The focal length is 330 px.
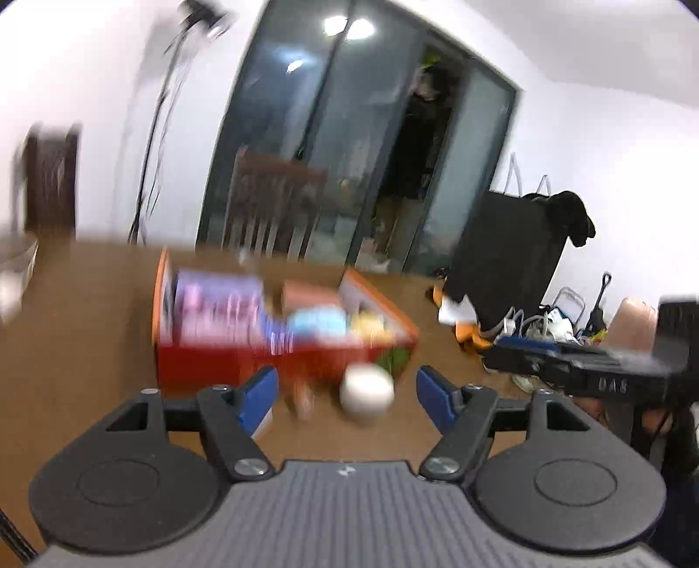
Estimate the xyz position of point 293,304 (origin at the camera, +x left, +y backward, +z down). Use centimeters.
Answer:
(8.2, -49.5, 2.0)

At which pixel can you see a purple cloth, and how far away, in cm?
(219,302), 40.7 cm

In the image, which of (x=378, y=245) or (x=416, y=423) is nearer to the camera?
(x=416, y=423)

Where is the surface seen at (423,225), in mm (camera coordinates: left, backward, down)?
(-629, -2648, -548)

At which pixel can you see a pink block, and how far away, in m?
(308, 295), 0.531 m

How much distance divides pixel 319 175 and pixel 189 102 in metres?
1.001

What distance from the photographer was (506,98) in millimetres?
2369

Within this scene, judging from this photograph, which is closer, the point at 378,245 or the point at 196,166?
the point at 196,166

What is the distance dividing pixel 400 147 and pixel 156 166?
1784 millimetres

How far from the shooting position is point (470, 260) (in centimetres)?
80.8

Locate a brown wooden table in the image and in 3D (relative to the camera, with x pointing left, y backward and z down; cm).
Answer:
(88, 341), at (31.1, -29.6, 6.0)

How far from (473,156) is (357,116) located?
1132 millimetres

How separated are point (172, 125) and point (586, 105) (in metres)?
3.341

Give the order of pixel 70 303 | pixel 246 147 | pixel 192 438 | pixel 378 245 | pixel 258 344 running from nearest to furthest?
pixel 192 438
pixel 258 344
pixel 70 303
pixel 246 147
pixel 378 245

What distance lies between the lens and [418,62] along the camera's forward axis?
1964 mm

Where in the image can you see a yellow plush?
(369, 323)

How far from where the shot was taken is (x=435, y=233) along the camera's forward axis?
2.731 meters

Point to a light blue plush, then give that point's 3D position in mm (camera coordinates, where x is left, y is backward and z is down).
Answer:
(319, 323), at (37, -429, 43)

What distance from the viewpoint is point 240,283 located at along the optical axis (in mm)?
491

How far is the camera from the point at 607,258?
6.524 ft

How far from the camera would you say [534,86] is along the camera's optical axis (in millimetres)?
2307

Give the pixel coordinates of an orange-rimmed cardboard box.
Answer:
[279,360]

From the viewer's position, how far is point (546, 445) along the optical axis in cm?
5.8
